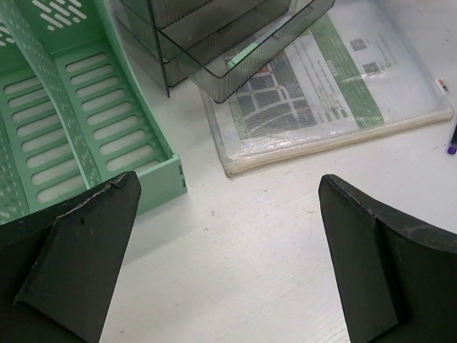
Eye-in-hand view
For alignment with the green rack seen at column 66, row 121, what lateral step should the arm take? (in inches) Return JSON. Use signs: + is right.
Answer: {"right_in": -7}
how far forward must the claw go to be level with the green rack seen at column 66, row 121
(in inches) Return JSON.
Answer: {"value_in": 6}
